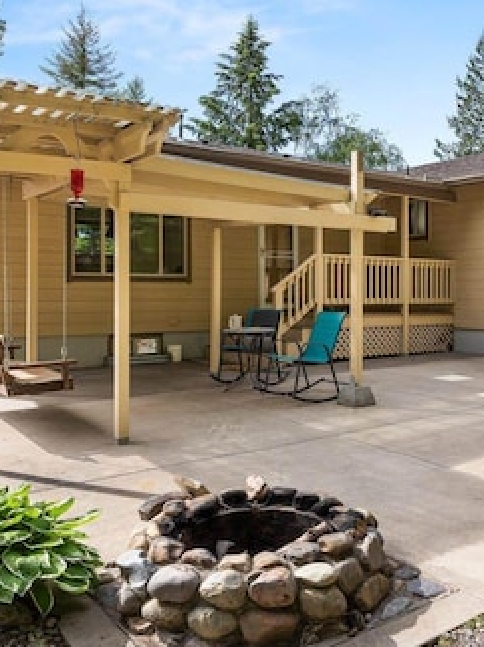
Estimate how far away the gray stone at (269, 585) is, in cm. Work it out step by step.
Endpoints: (247, 589), (297, 589)
True size ≈ 18.1 cm
Size in pixels = 297 − 247 = 50 px
Focal length ≈ 700 px
Distance from the camera = focal length × true size / size in pixels = 700 × 18.1 / 50 = 253.4 cm
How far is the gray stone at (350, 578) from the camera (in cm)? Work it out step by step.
Endpoints: (351, 556), (351, 594)
True size ≈ 14.6 cm
Size in pixels = 594 − 556 = 38 px
Distance from the camera = focal length × true size / size in pixels = 700 × 14.6 / 38 = 268.9 cm
